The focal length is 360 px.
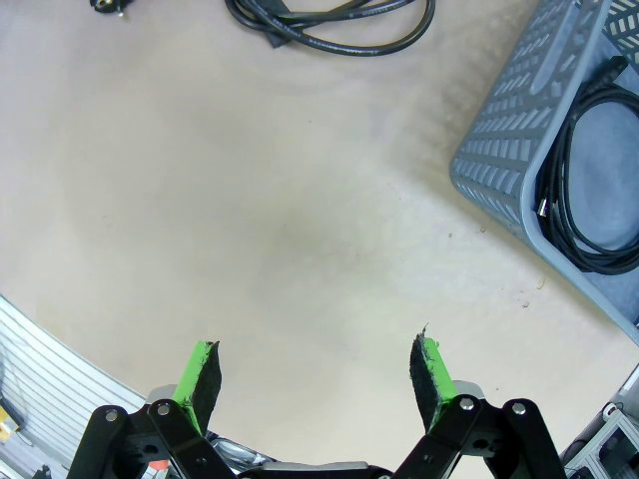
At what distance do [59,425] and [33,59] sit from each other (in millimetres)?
429

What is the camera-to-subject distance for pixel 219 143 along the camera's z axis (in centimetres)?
24.0

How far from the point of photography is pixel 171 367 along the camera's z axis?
0.30 metres

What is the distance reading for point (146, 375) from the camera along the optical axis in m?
0.30

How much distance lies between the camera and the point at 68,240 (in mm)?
264

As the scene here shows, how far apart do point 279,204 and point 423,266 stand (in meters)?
0.12

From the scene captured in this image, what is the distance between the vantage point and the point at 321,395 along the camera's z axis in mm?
298

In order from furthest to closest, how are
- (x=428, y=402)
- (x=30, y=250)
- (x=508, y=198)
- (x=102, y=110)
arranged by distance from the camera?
(x=30, y=250) > (x=102, y=110) > (x=508, y=198) > (x=428, y=402)

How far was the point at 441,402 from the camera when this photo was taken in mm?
94

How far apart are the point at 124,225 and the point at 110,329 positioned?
0.10m

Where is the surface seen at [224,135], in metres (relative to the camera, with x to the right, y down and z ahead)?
(-0.067, -0.078, 0.239)

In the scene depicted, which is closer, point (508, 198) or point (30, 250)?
point (508, 198)

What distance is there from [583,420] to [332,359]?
0.33 metres

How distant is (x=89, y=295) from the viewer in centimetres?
27.9

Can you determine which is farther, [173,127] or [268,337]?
[268,337]

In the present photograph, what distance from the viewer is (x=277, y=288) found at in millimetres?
270

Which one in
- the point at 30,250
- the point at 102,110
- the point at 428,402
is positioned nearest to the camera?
the point at 428,402

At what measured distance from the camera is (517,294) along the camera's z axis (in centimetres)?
26.7

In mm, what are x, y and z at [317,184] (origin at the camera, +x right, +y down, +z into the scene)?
(-2, -43, 247)

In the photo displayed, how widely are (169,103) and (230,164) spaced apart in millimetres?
66

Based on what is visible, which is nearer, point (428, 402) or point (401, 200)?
point (428, 402)

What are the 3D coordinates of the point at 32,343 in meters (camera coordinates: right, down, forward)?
(-0.322, 0.109, 0.301)

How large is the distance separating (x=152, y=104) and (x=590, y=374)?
484 millimetres
